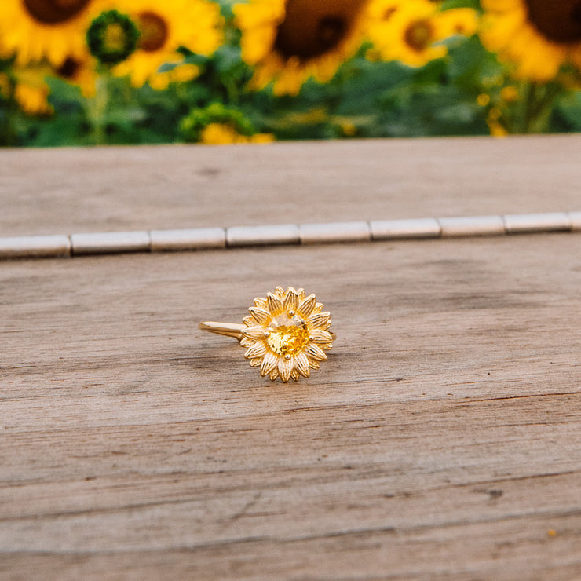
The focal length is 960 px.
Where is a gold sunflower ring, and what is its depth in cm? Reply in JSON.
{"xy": [281, 334], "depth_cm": 14.3}
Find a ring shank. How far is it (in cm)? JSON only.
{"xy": [229, 329], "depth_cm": 14.5}
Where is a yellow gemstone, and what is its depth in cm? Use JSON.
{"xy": [287, 335], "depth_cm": 14.3}
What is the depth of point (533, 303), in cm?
15.8
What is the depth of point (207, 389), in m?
0.14
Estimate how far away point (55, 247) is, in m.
0.17
